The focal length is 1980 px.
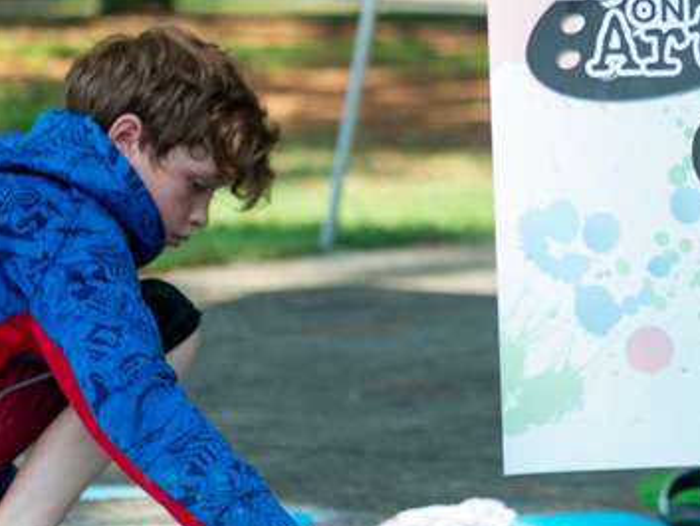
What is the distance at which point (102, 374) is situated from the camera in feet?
10.2

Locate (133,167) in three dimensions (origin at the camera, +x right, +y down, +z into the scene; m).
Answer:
(-0.36, -0.16, 3.43)

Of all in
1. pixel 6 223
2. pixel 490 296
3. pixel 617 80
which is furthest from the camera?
pixel 490 296

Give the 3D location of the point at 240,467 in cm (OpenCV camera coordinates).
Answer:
(-16, 31, 302)

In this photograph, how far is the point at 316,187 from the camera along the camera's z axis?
11.1 m

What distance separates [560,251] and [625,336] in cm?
15

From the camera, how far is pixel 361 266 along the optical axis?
8338 millimetres

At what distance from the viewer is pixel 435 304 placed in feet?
24.5

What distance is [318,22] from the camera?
22889 mm

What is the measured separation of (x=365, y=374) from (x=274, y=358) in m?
0.33

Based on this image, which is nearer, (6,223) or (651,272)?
(651,272)

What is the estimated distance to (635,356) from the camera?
2.65m

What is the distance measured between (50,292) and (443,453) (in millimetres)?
2044

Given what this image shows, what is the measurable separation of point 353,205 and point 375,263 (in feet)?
6.73

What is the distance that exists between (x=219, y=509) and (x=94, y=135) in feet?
2.53

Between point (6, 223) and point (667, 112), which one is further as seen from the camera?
point (6, 223)

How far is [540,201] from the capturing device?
2656 millimetres

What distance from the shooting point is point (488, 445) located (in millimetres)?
5258

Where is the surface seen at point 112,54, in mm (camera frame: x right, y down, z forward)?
(-406, -358, 3475)

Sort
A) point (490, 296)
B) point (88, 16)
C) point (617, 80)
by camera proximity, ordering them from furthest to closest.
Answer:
point (88, 16), point (490, 296), point (617, 80)

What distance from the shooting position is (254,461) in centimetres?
492

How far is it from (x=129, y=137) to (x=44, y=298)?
0.35 m

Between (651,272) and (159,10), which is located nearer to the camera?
(651,272)
